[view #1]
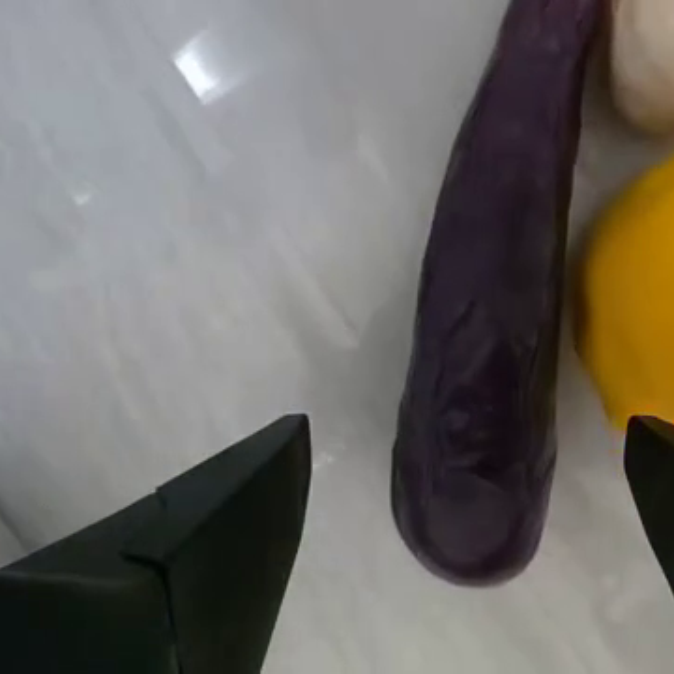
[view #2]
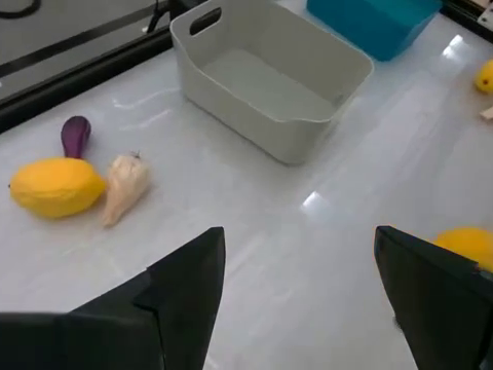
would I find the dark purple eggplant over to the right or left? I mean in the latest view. Left
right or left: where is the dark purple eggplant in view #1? Right
